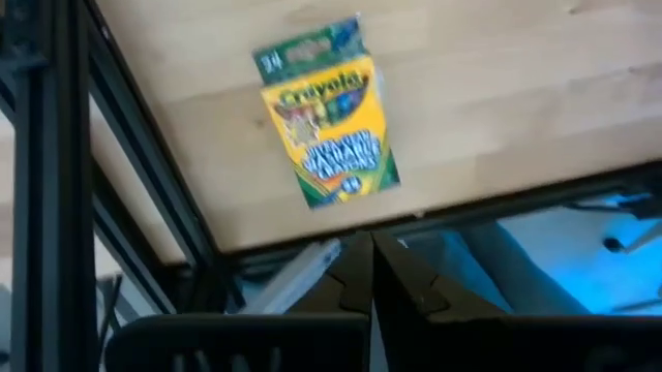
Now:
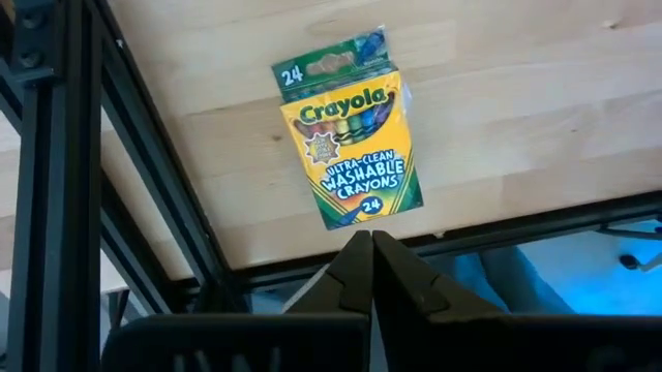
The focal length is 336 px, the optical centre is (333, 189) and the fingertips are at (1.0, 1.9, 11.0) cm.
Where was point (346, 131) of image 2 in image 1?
[324, 115]
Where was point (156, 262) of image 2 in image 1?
[147, 245]
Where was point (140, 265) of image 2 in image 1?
[132, 248]
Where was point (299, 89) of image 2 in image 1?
[279, 75]
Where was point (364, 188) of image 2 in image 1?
[344, 169]
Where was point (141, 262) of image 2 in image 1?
[133, 246]
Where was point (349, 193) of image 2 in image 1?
[329, 174]
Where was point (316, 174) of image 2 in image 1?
[297, 156]
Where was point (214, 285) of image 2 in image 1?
[205, 268]
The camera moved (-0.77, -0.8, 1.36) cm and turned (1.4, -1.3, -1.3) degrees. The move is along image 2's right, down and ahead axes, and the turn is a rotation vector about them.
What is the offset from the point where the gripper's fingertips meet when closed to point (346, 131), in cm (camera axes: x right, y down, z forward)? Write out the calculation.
Match in image 1: (324, 115)
Lens distortion: small
With the camera's turn undone = (324, 115) rotated by (-1.4, 1.3, 1.3) degrees = (333, 123)
Parallax in x = 333 - 346 = -13 px
Pixels from centre = 333 - 333 = 0 px
Depth = (focal length × move right - pixels from centre × move ahead) / parallax = (336 × (-0.77) - 0 × 1.36) / (-13) = (-258.72 - 0) / (-13) = -258.72 / (-13) = 19.9 cm
Right of the camera = (x - centre x) × depth / focal length = (346 - 333) × 19.9 / 336 = 0.8 cm
Down from the camera = (y - centre y) × depth / focal length = (131 - 189) × 19.9 / 336 = -3.4 cm
Offset = (right, down, depth) - fingertips = (0.8, -3.4, 19.9) - (1.0, 1.9, 11.0) = (-0.2, -5.3, 8.9) cm
Between the fingers? no
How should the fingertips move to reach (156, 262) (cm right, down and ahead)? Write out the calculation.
Match in image 1: (147, 245)
Lens distortion: small
With the camera's turn undone = (147, 245) rotated by (-1.4, 1.3, 1.3) degrees = (155, 249)
Parallax in y = 249 - 262 = -13 px
Pixels from centre = 249 - 189 = 60 px
Depth = (focal length × move down - pixels from centre × move ahead) / parallax = (336 × (-0.8) - 60 × 1.36) / (-13) = (-268.8 - 81.6) / (-13) = -350.4 / (-13) = 27.0 cm
Right of the camera ≈ -14.4 cm
Down from the camera ≈ 6.0 cm
Offset = (right, down, depth) - fingertips = (-14.4, 6.0, 27.0) - (1.0, 1.9, 11.0) = (-15.4, 4.1, 16.0) cm
Between the fingers? no
